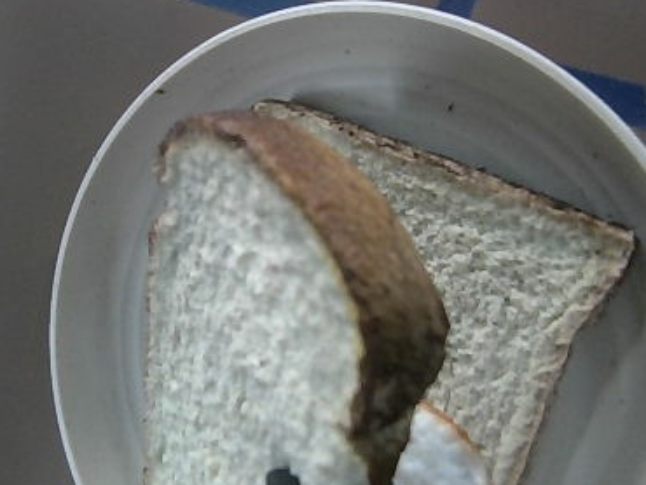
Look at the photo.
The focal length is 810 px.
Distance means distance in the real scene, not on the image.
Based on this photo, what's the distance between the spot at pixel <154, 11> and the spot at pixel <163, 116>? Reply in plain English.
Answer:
Somewhere around 51 millimeters.
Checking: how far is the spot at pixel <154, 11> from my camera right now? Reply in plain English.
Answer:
274 millimeters, roughly.
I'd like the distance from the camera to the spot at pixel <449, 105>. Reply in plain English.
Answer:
It's 218 millimeters away.
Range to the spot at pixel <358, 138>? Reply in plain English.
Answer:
The depth is 216 millimeters.
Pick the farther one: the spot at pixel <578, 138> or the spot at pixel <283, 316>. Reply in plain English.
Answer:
That would be the spot at pixel <578, 138>.
